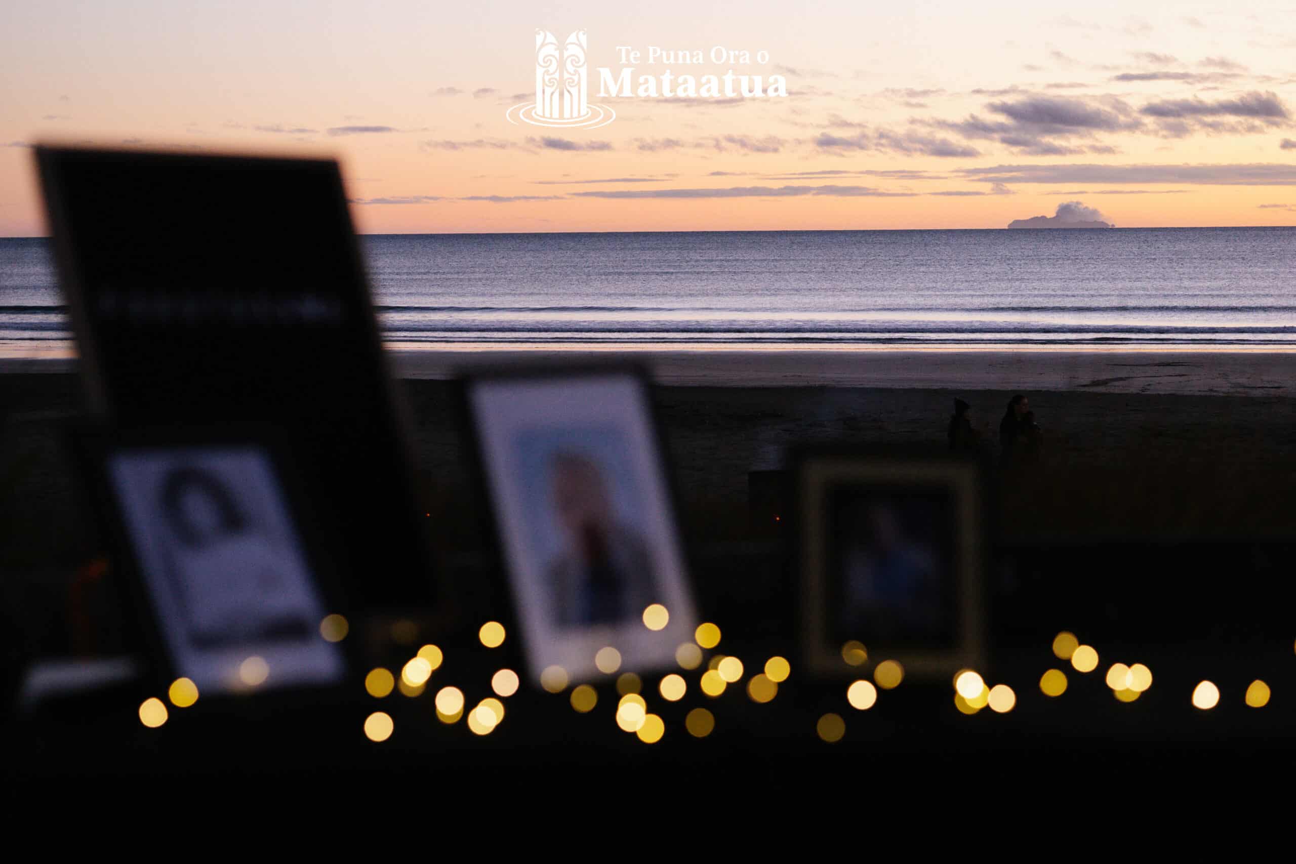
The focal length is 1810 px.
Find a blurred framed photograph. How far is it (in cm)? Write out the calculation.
Position in the image: (582, 517)
Opposite edges: (543, 374), (623, 667)
Size in the image = √((623 - 543)² + (667 - 374)²) = 304 px
True size ≈ 29.0 cm
Distance from the camera = focal length × true size / size in the image = 1810 × 29.0 / 304 = 172.7 cm
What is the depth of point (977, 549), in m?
1.741
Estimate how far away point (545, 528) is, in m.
1.715
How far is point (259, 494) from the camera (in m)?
1.660
